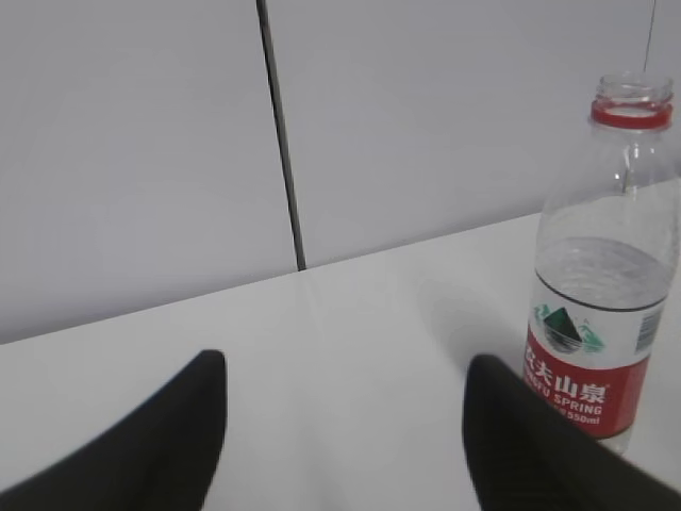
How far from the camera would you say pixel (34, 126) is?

16.0 inches

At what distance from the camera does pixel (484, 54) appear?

19.4 inches

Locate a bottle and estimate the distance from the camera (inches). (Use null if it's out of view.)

(603, 277), 9.5 inches

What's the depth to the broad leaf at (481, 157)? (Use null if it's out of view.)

null

